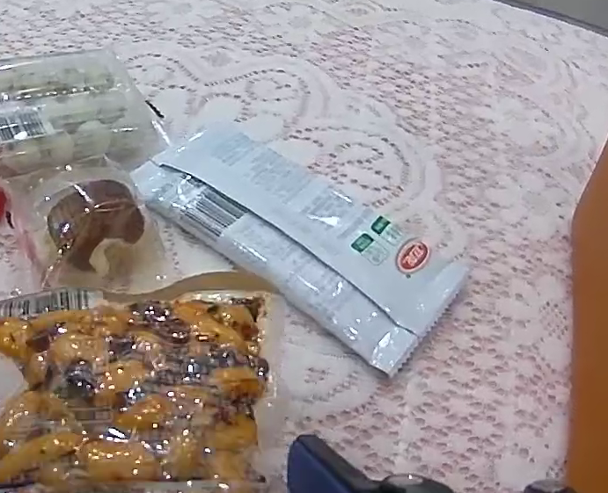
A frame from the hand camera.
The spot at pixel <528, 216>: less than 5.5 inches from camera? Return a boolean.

False

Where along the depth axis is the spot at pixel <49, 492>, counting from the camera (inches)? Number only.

4.5

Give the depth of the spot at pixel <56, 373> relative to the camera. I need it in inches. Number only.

5.2

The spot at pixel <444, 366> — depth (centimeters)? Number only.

23.7

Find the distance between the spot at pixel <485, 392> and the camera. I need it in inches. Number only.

9.1

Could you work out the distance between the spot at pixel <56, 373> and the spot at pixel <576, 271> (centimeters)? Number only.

22.2

